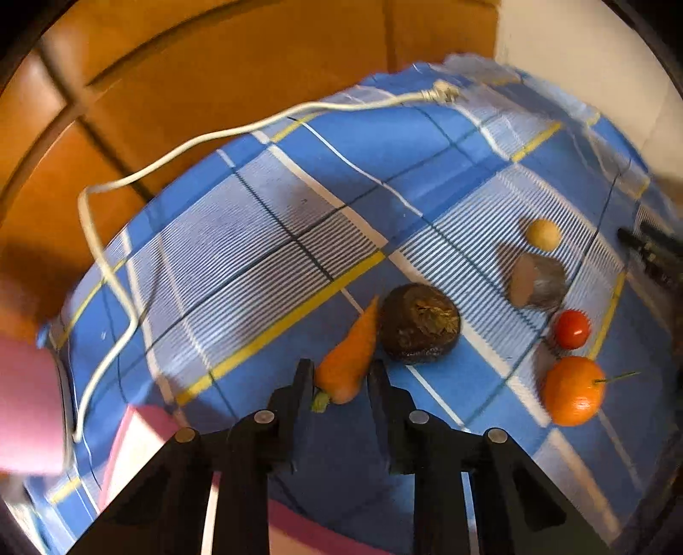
Of the spot at column 336, row 387 and the spot at column 417, row 242, the one sitting further away is the spot at column 417, row 242.
Of the two, the spot at column 349, row 182 and the spot at column 157, row 431, the farther is the spot at column 349, row 182.
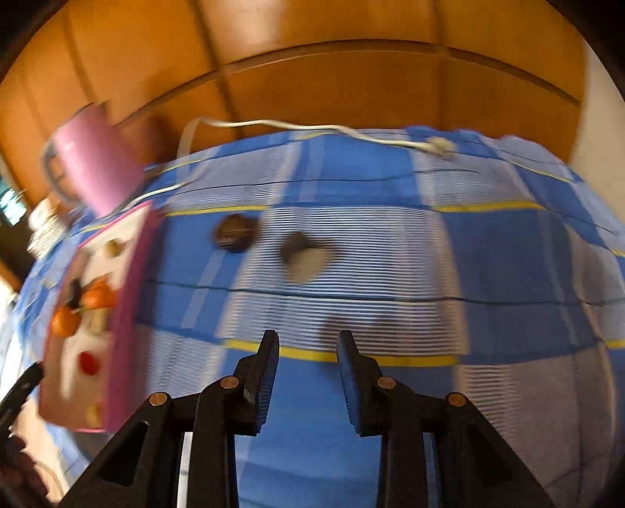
Of the spot at column 243, row 114 and the spot at column 427, row 245, the one sitting further away is the spot at column 243, row 114.
Of the two, the spot at column 251, row 390 and the spot at column 374, row 457, the farther is the spot at column 374, row 457.
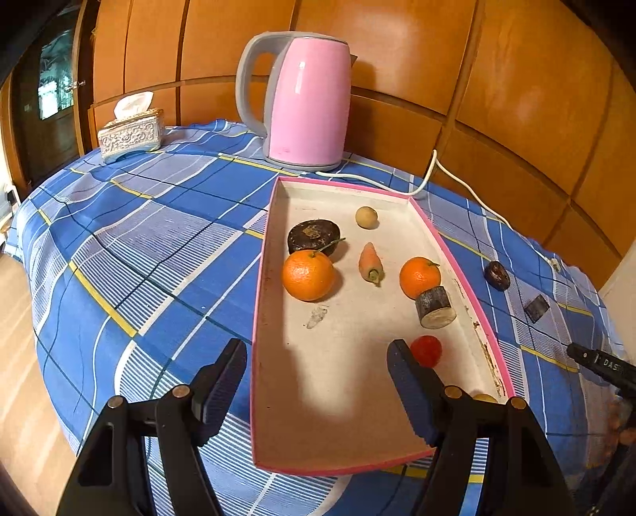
Of the spot at column 201, row 83 and the spot at column 338, row 234, the one sitting further away is the spot at column 201, row 83.
Of the two, the spot at column 309, row 114 and the spot at column 377, row 468, the farther is the spot at column 309, row 114.
